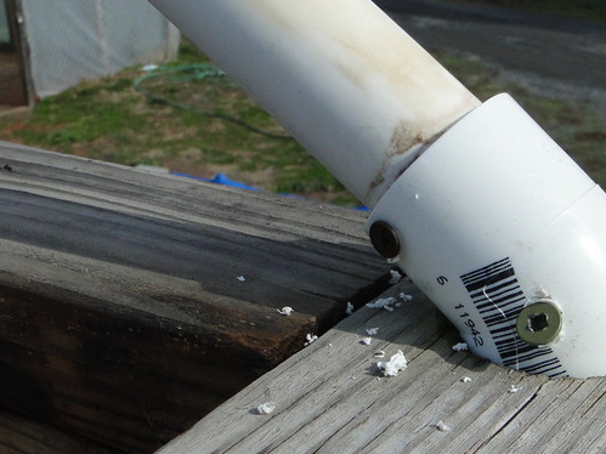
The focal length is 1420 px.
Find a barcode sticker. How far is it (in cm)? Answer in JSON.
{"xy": [503, 316], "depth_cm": 30.8}
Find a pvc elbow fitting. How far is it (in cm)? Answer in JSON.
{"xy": [522, 249], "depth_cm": 30.8}
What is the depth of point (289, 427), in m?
0.302
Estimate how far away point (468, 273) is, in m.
0.309
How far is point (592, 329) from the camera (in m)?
0.308
